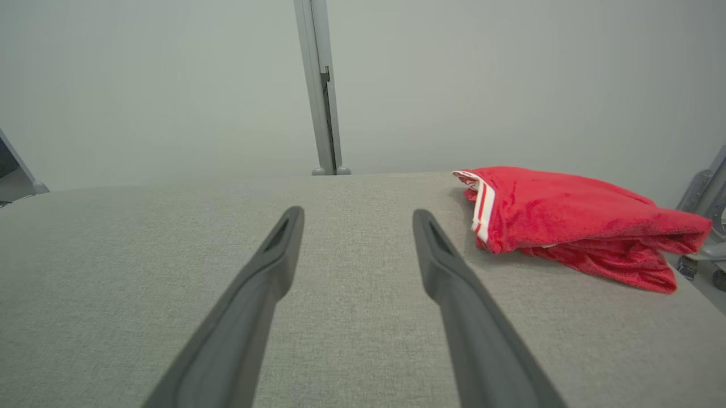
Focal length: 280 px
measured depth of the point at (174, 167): 82.0 centimeters.
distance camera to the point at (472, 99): 66.5 centimeters.
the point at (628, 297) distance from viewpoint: 24.6 centimeters.
